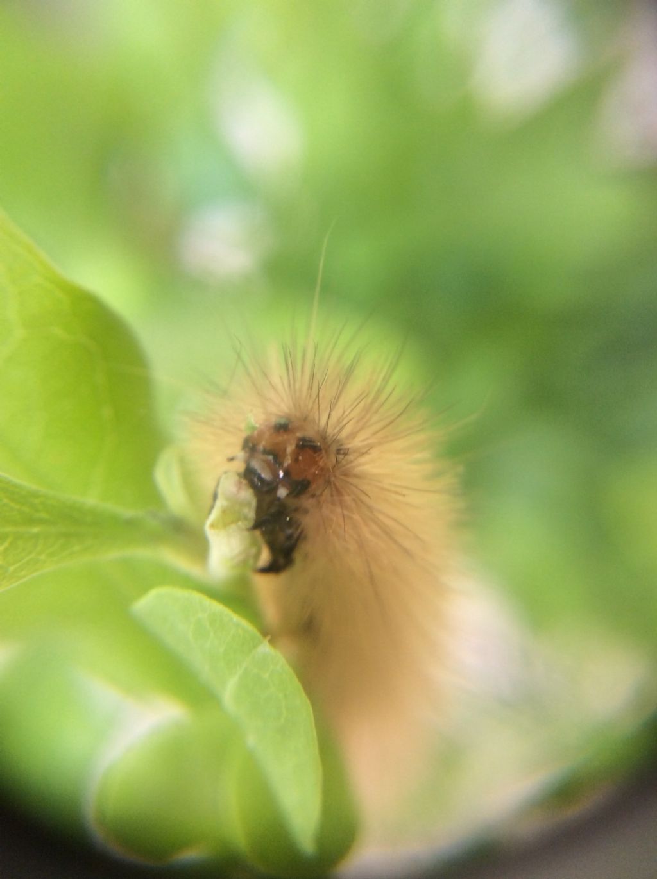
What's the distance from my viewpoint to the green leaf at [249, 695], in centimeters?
~3.5 cm
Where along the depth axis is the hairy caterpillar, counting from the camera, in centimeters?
~4.2 cm
